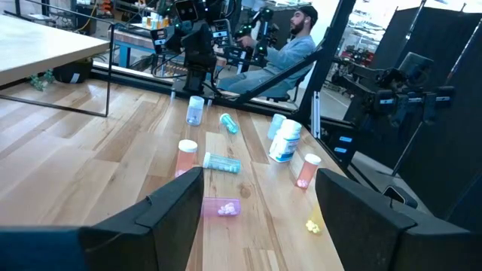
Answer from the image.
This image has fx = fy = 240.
Query: If this photo were mirrored top-to-bottom, would the white cap seen at (188, 146) appear on the right or left of the white bottle seen at (283, 146)?
Result: Left
Query: Suppose the picture is rotated 180 degrees. Which side of the gripper would the white cap seen at (188, 146) then be on, left or right?
Result: Right
